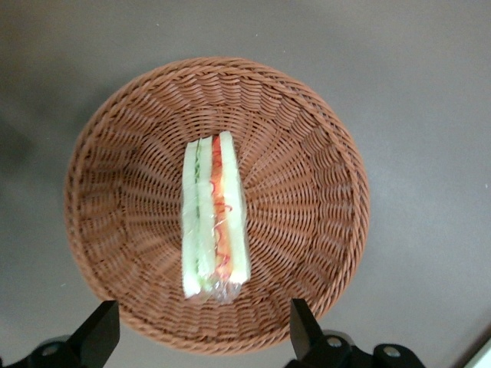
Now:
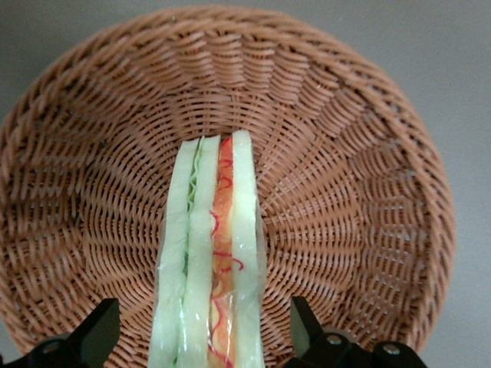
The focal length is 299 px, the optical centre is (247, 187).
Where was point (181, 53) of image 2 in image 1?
[182, 87]
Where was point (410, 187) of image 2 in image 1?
[336, 155]
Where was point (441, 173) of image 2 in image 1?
[352, 144]
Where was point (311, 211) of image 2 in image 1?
[279, 181]
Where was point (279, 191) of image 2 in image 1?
[255, 169]
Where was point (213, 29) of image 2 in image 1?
[200, 71]
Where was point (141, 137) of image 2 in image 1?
[159, 143]
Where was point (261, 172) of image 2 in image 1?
[241, 157]
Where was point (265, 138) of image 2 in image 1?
[242, 135]
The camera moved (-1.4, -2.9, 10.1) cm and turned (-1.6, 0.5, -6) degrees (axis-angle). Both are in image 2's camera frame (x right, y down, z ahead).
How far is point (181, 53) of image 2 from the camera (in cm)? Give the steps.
Same point in image 1: (182, 87)
Lens distortion: small
Without the rotation = (182, 87) rotated by (1.6, -0.5, 6) degrees = (190, 71)
Shift in y = 71 - 53 = 18 px
Pixels from centre = 71 - 187 = -116 px
Depth = (focal length × move down - pixels from centre × move ahead) / shift = (299 × (-2.9) - (-116) × 10.1) / 18 = (-867.1 - (-1171.6)) / 18 = 304.5 / 18 = 16.9 cm
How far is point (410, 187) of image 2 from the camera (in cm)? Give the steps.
Same point in image 1: (336, 155)
Lens distortion: small
Without the rotation = (336, 155) rotated by (1.6, -0.5, 6) degrees = (337, 156)
Shift in x = 337 - 410 = -73 px
Pixels from centre = 337 - 247 = 90 px
Depth = (focal length × move right - pixels from centre × move ahead) / shift = (299 × (-1.4) - 90 × 10.1) / (-73) = (-418.6 - 909) / (-73) = -1327.6 / (-73) = 18.2 cm
